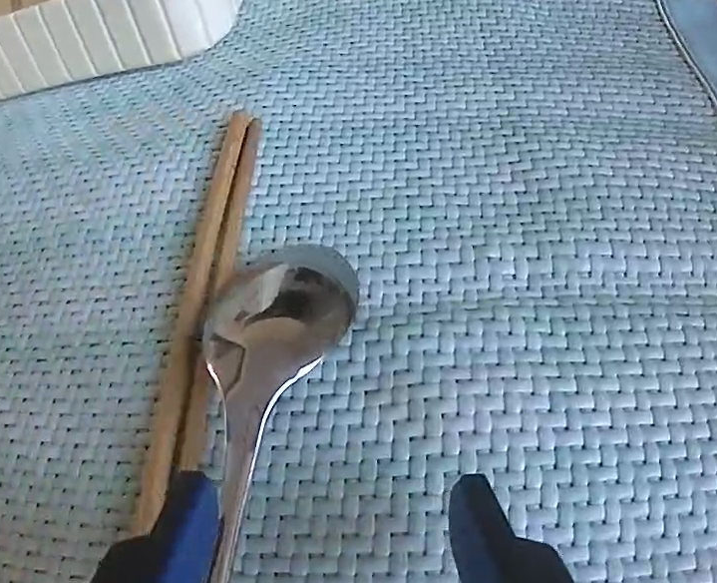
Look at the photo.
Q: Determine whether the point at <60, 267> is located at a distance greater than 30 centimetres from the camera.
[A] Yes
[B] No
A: B
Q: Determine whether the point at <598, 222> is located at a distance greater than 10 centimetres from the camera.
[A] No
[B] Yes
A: B
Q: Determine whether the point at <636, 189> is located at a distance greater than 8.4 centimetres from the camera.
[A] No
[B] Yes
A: B
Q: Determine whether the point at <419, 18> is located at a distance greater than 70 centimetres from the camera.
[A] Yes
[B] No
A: B
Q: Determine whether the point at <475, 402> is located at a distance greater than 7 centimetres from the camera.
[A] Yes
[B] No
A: A
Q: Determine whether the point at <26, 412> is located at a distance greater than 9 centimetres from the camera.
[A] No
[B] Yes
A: B
